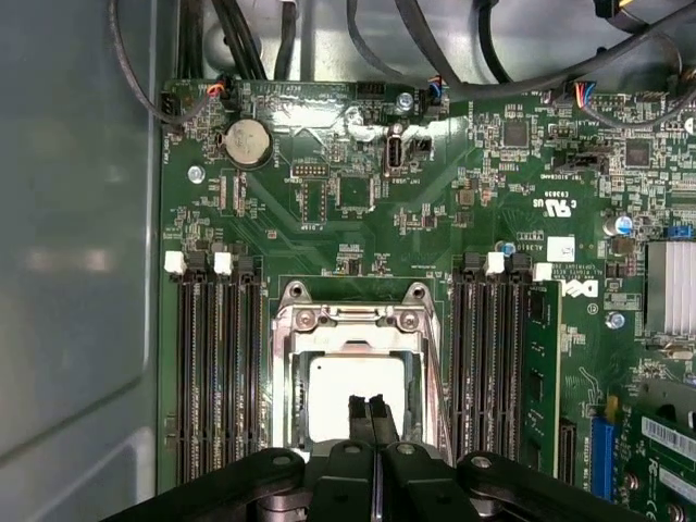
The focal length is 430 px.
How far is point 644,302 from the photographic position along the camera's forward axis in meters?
0.20

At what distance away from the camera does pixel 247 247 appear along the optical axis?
0.20 meters

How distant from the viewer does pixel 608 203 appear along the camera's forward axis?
20.3cm

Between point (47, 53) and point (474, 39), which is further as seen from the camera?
point (474, 39)

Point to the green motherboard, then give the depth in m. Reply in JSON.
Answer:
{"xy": [326, 235], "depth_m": 0.200}

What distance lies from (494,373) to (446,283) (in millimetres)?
47

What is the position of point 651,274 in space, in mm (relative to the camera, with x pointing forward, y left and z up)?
(199, -143, -3)

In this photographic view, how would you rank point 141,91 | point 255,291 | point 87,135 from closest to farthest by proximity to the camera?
1. point 87,135
2. point 141,91
3. point 255,291

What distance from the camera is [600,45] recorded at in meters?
0.22

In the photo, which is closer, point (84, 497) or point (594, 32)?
point (84, 497)

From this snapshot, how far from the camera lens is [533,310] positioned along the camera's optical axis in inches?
7.44

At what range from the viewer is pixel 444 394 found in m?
0.20

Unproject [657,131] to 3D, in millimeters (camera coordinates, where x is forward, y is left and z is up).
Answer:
(203, -149, 66)

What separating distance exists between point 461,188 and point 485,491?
0.448 ft

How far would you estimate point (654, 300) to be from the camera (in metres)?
0.20

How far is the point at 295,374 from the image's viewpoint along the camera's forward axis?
0.20m

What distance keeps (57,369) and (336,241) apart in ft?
0.39

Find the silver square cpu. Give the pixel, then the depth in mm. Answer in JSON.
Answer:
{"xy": [333, 393], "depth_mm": 192}

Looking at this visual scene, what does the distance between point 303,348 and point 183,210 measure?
0.278 ft
